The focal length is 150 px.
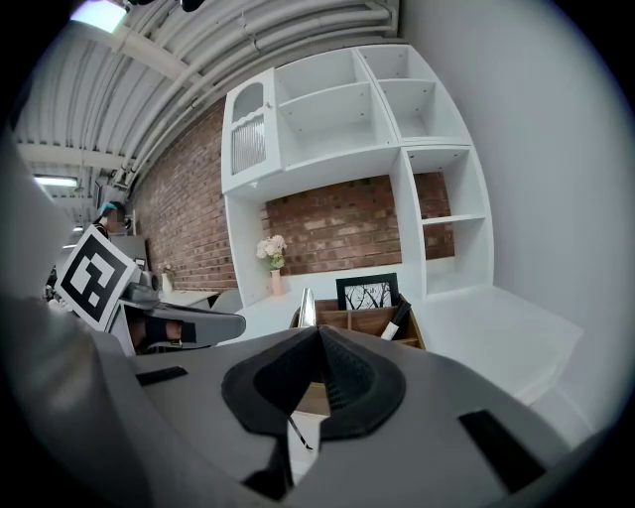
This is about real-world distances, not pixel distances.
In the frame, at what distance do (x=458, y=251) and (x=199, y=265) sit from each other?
69.54 inches

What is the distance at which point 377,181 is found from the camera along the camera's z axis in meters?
0.70

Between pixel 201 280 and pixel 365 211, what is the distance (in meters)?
1.40

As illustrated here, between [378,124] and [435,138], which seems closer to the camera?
[435,138]

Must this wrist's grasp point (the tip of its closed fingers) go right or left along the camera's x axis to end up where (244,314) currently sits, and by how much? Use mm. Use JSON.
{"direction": "left", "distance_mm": 292}

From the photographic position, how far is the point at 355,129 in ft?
2.04

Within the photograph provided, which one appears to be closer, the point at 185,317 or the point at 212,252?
the point at 185,317

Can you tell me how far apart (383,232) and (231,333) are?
29.30 inches

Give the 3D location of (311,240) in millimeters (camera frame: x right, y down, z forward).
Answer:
(-45, -71, 823)

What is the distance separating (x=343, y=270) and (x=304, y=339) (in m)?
0.65

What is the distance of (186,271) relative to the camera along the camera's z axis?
3.869ft

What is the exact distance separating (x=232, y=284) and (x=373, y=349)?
1.17 m

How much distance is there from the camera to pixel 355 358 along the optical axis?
0.215 feet

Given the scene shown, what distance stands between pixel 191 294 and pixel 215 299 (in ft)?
0.99

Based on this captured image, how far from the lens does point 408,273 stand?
0.56m

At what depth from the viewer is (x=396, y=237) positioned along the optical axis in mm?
707

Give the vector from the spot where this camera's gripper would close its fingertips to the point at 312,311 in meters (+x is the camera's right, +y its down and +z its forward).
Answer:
(-0.004, 0.040, 0.127)

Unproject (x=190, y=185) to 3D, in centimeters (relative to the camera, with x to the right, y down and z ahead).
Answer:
(-117.1, -62.5, 105.2)

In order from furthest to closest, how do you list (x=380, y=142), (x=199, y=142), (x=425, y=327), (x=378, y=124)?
(x=199, y=142) → (x=380, y=142) → (x=378, y=124) → (x=425, y=327)

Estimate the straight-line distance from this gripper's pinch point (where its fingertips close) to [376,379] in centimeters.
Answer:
6.7

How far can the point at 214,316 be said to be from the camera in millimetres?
126

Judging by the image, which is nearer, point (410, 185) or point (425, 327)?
point (425, 327)

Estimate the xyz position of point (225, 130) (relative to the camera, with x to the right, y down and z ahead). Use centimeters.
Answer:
(-44.7, -58.9, 52.7)

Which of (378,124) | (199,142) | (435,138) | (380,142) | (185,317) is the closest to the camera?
(185,317)

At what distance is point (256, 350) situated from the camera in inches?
2.71

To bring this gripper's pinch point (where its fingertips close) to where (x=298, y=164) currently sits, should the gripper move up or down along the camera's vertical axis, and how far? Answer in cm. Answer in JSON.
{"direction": "up", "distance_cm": 36.8}

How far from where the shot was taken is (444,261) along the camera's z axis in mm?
589
